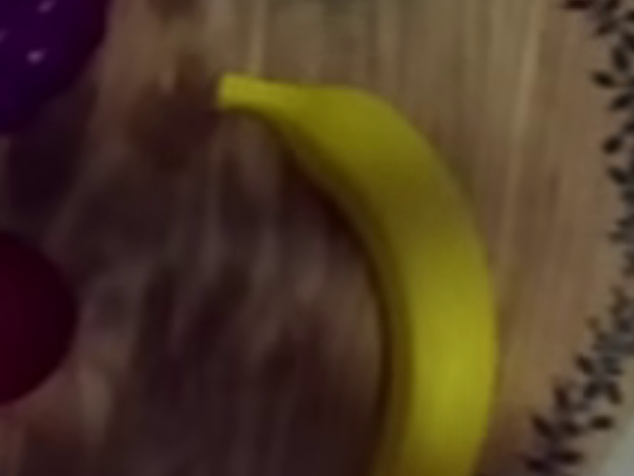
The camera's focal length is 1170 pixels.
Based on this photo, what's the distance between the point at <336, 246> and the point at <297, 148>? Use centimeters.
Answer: About 3.2cm apart.
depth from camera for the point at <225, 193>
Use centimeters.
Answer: Somewhere near 34.5cm.
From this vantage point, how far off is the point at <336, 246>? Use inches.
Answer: Close to 13.6in.
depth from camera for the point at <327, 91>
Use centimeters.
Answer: I'd say 33.3cm.
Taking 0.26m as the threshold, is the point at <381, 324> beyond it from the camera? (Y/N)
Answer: Y.
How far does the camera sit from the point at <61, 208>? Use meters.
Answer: Roughly 0.336m.
